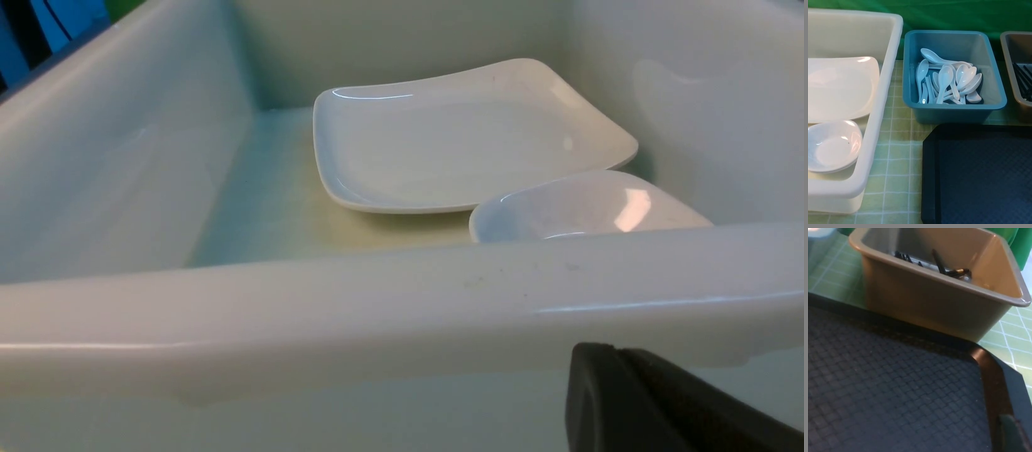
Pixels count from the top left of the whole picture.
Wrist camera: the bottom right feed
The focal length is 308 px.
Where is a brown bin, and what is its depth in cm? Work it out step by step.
Location: (929, 295)
Opposite edges: (864, 285), (1025, 285)
Size in the image = 1025 − 864 = 161 px
Physical size ≈ 20.6 cm
Distance = focal length × physical size / size in the image = 308 × 20.6 / 161 = 39.4 cm
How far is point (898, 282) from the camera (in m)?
0.363
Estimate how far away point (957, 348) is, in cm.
39.7
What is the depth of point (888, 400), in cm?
29.6
